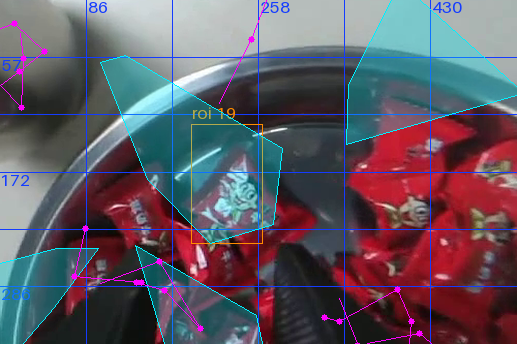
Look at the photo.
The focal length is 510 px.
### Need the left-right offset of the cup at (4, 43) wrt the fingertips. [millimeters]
Left: 64 millimeters.

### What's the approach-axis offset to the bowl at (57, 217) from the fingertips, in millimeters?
About 58 millimeters.

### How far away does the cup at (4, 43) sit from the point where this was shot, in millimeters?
About 155 millimeters.

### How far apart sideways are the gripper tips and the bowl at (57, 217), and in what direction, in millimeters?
Left: 55 millimeters.

